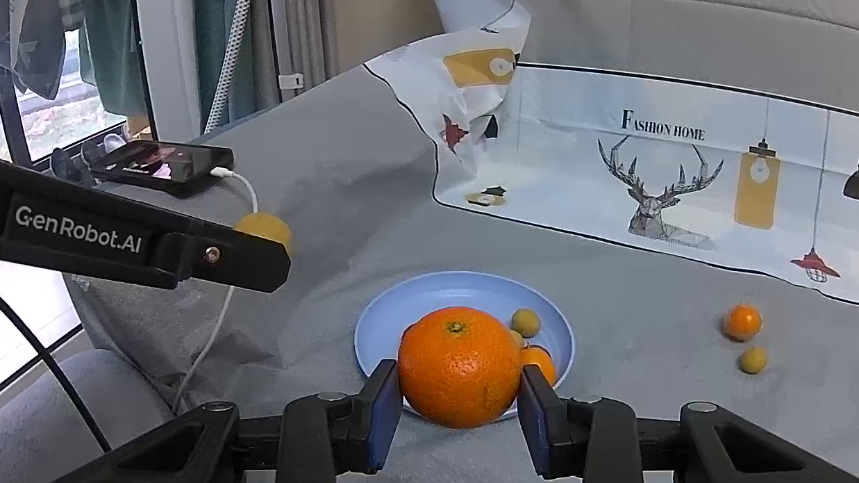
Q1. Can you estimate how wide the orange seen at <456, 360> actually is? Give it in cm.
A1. 3.1 cm.

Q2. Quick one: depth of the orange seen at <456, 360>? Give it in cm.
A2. 12.8 cm.

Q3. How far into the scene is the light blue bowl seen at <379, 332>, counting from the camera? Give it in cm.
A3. 47.7 cm.

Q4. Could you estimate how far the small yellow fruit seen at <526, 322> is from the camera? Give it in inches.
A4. 19.1 in.

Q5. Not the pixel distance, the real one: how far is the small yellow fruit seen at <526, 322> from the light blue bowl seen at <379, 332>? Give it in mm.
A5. 138 mm.

